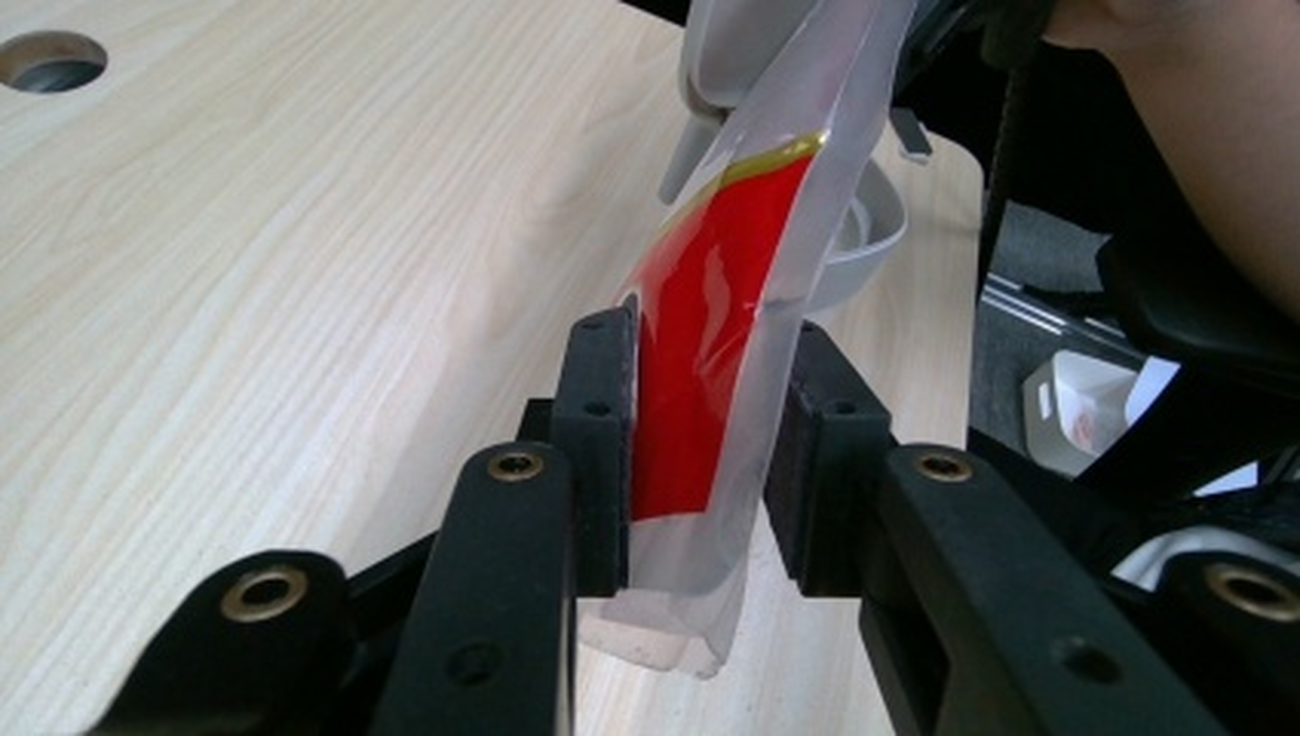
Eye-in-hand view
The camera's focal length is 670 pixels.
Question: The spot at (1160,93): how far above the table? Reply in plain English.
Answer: It's 129 millimetres up.

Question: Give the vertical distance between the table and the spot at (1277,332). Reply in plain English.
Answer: It's 58 millimetres up.

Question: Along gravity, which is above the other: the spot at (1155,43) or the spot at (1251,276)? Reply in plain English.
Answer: The spot at (1155,43) is higher.

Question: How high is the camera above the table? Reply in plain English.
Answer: The camera is at 274 millimetres.

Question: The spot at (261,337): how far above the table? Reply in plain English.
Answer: Its height is 0 millimetres.

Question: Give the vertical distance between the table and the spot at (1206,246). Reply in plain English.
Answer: It's 56 millimetres up.

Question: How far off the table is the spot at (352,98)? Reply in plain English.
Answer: Its height is 0 millimetres.

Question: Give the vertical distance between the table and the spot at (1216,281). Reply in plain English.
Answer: Its height is 56 millimetres.

